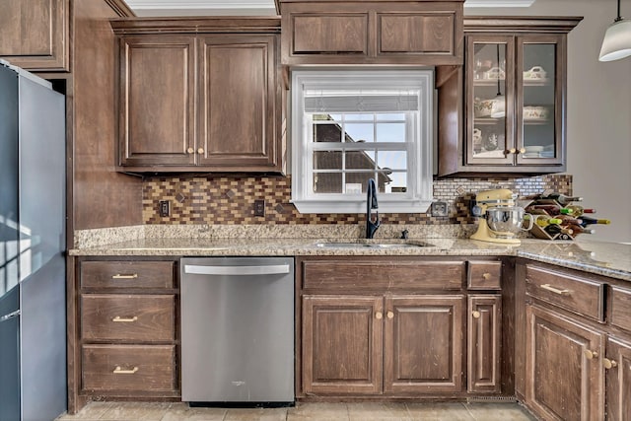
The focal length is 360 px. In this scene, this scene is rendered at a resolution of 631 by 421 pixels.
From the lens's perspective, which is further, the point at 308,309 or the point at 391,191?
the point at 391,191

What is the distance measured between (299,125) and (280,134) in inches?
14.5

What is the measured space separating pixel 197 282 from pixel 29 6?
1604mm

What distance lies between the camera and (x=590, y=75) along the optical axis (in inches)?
99.5

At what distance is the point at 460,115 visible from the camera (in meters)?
2.19

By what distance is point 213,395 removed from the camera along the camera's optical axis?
6.06 ft

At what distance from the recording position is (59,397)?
1.79 m

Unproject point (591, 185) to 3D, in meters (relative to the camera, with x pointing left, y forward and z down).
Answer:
(-1.94, 2.52, -0.17)

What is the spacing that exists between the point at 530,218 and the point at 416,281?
32.8 inches

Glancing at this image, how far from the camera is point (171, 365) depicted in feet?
6.09

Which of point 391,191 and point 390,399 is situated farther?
point 391,191

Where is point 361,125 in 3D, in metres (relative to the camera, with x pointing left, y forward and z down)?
(-0.33, 2.58, -0.61)

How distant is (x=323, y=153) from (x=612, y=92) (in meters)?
2.06

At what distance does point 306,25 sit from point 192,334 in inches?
70.5

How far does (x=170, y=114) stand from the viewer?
2.18m

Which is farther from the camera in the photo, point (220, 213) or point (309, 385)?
point (220, 213)

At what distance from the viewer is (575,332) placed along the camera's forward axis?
142 centimetres

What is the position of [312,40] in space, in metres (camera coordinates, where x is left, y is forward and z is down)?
(0.02, 2.04, -0.96)

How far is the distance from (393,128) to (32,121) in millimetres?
2083

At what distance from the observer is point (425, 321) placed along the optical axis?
6.10 feet

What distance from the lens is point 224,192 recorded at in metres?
2.50
